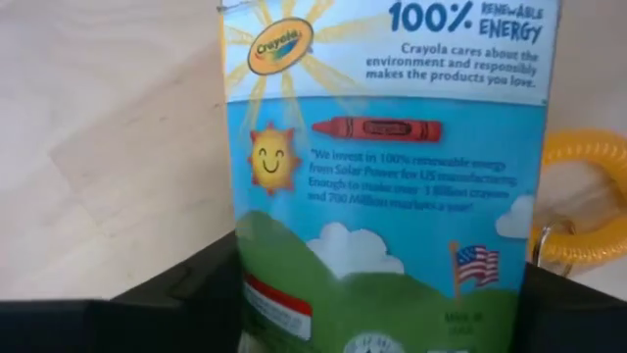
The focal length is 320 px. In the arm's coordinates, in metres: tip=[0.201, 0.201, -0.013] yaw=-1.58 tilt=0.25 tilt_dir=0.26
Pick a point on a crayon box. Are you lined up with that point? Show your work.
Crayon box: pixel (382, 186)
Going straight down, the gripper lands at: (345, 234)
Gap right in the image ≈ 0.007 m
Gap up in the image ≈ 0.023 m
Image right, in the arm's axes = (cos(yaw), sin(yaw)) = (cos(-1.58), sin(-1.58)) = (-0.009, -1.000)
Image up, in the arm's axes = (-sin(yaw), cos(yaw)) = (1.000, -0.009)
Move = gap right × image right + gap up × image up = 0.007 × (-0.009, -1.000) + 0.023 × (1.000, -0.009) = (0.023, -0.007) m
New position = tip + move = (0.201, 0.201) + (0.023, -0.007) = (0.224, 0.194) m
Length of the move = √(0.023² + (-0.007)²) = 0.024 m
Lined up (within 0.02 m)? 0.024 ≥ 0.02, so no
